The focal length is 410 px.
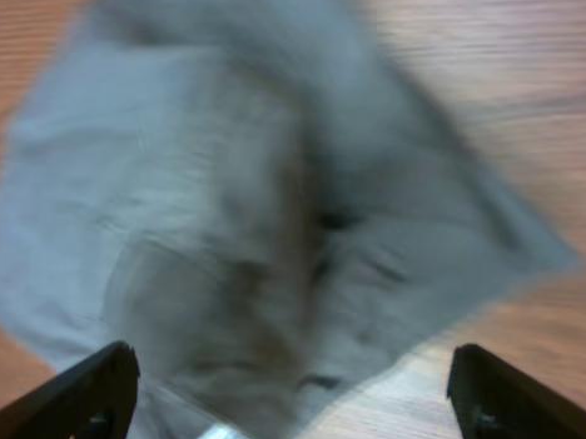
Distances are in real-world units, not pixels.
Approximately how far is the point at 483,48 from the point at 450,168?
62 millimetres

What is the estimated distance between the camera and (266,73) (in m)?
0.208

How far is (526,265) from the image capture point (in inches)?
8.70

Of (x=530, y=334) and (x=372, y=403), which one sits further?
(x=372, y=403)

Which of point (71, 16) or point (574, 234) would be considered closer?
point (574, 234)

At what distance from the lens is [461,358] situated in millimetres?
91

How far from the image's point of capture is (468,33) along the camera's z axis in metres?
0.203

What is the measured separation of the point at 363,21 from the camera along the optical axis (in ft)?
0.707

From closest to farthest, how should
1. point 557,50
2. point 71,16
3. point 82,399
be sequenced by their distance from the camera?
point 82,399
point 557,50
point 71,16

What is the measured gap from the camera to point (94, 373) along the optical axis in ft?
0.249

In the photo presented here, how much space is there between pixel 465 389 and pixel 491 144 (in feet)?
0.526

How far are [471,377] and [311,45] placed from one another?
17.0 centimetres

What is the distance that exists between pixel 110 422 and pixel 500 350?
0.223 meters

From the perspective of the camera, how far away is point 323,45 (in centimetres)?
20.1

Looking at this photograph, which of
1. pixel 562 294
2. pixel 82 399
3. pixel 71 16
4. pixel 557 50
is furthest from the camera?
pixel 71 16

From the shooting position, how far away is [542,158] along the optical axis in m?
0.207

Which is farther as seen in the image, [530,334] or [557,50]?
[530,334]

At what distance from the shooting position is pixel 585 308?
8.59 inches

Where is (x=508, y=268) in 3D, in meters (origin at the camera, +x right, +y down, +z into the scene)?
(0.119, 0.027, 0.224)

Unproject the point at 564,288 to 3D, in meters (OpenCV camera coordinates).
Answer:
(0.147, 0.037, 0.219)

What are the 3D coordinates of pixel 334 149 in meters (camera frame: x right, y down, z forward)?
(0.022, -0.036, 0.210)
